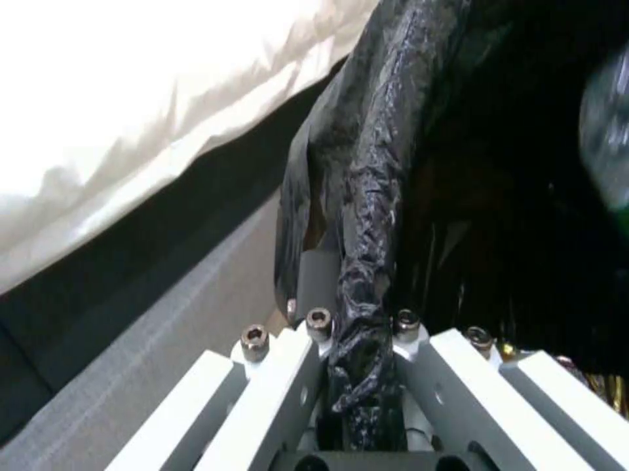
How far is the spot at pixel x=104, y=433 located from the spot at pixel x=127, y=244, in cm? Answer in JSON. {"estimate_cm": 15.8}
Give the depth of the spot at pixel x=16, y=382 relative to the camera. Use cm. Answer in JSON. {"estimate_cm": 29.9}
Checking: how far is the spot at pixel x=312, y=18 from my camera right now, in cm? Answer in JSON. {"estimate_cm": 44.2}
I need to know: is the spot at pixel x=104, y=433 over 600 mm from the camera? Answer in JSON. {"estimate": false}
